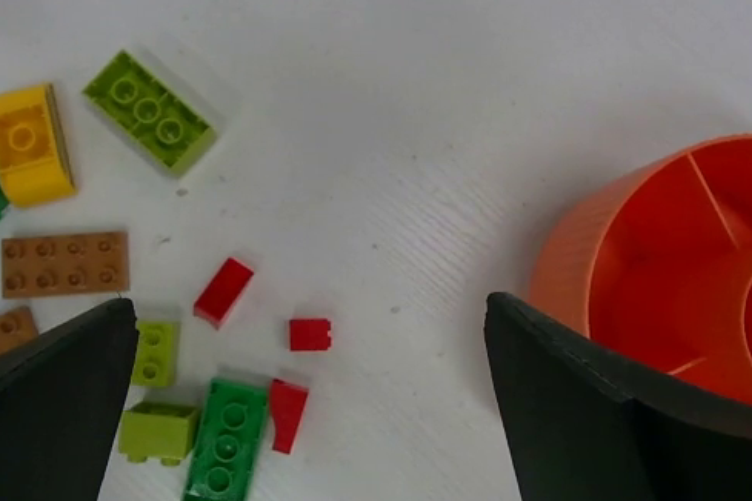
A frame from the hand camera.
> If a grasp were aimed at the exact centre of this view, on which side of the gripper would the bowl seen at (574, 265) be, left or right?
right
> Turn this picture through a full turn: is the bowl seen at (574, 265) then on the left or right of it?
right
